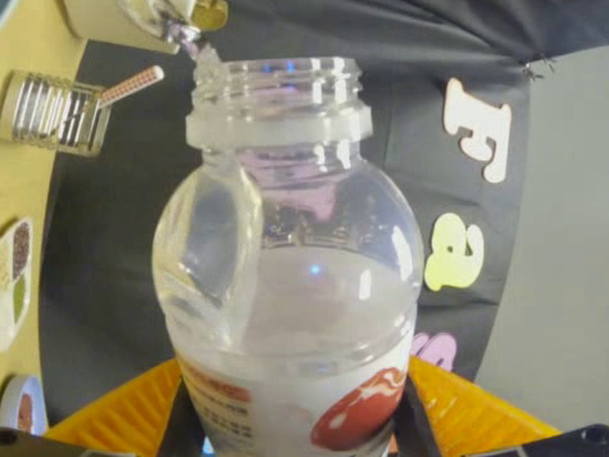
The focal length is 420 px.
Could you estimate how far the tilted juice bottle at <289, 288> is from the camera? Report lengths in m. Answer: 0.084 m
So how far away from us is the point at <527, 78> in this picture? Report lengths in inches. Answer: 54.5 in
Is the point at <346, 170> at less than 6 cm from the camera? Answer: Nope
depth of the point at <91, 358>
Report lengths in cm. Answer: 71.2 cm
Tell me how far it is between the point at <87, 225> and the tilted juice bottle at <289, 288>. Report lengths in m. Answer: 0.749 m
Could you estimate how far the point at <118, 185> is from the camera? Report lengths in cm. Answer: 74.2 cm
